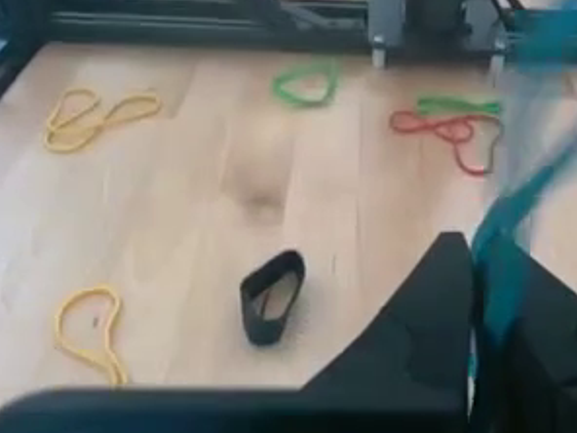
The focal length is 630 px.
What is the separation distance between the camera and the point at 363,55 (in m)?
0.563

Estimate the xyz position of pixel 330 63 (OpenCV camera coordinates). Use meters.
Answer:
(0.038, -0.134, 0.556)

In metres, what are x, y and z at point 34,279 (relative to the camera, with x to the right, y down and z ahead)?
(-0.140, 0.035, 0.393)

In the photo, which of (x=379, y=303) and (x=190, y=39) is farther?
(x=190, y=39)

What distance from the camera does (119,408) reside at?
1.52 inches

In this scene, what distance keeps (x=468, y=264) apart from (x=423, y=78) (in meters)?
0.469

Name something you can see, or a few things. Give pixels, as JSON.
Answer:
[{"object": "teal rubber band", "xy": [572, 98]}]

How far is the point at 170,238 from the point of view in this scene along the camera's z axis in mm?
412

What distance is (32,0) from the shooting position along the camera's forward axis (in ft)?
1.880

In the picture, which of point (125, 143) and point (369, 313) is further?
point (125, 143)

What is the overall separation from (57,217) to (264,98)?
178 mm

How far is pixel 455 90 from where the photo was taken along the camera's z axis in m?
0.518

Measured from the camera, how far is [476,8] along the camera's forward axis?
538 millimetres

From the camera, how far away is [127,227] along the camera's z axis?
1.382 ft

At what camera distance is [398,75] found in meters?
0.539

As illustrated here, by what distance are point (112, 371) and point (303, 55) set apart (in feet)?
1.070

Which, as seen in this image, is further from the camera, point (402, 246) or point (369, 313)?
point (402, 246)

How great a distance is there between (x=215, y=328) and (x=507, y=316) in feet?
0.967
